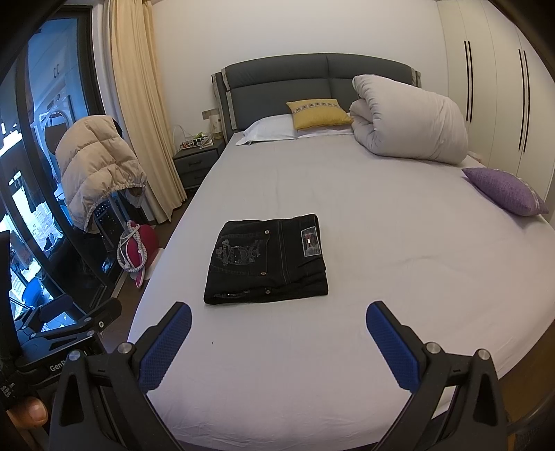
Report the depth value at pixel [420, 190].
about 67 cm

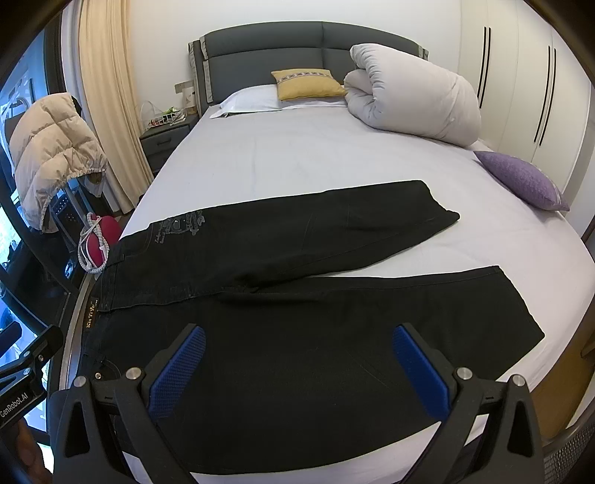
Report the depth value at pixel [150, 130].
about 142 cm

